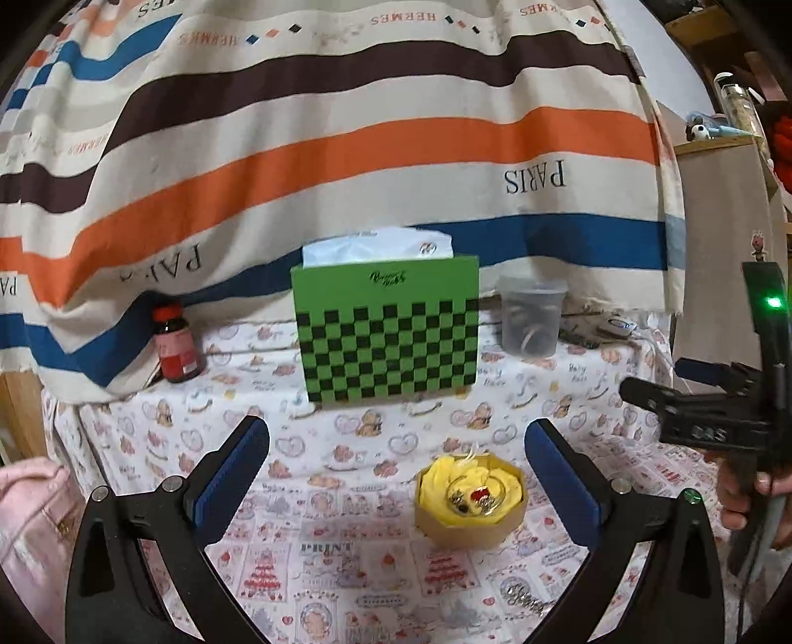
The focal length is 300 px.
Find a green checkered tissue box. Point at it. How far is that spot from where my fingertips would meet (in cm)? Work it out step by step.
Where the fingertips would meet: pixel (393, 409), depth ≈ 13.1 cm
Green checkered tissue box: pixel (386, 337), depth ≈ 28.0 cm
Ahead = object depth - fingertip depth = 28.0 - 13.1 = 14.9 cm
Right of the fingertips ≈ -0.7 cm
Down from the fingertips ≈ -2.8 cm
Total distance = √(ahead² + right² + down²) = √(14.9² + (-0.7)² + (-2.8)²) = 15.2 cm
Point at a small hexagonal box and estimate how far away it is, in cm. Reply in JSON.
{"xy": [470, 510], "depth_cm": 28.1}
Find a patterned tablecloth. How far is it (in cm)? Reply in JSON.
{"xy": [347, 446], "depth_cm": 32.8}
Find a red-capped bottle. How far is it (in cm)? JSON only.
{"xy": [174, 345], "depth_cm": 31.5}
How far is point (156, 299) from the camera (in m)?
0.298
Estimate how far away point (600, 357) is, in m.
0.352
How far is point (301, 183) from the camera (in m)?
0.338
